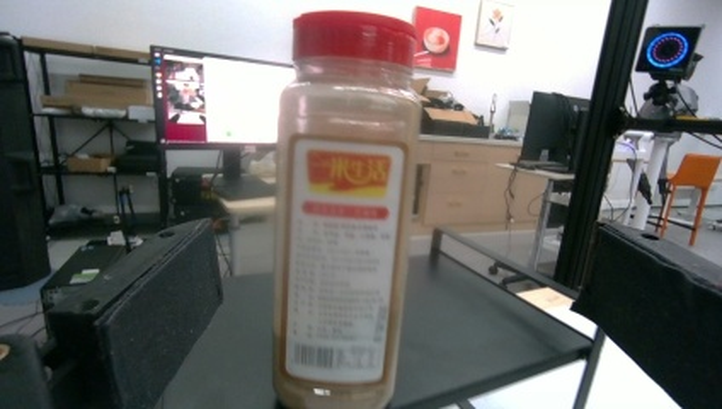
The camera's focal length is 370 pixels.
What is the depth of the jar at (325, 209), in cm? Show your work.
Actual span ~ 6.4 cm
Edge pixels: (278, 206), (408, 216)
Span in pixels = sqrt((408 - 278)**2 + (216 - 206)**2) = 130 px
Depth = focal length * actual span / span in pixels = 370 * 6.4 / 130 = 18.2 cm
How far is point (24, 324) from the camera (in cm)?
153.0
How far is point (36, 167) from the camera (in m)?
1.919
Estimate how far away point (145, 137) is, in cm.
270.1
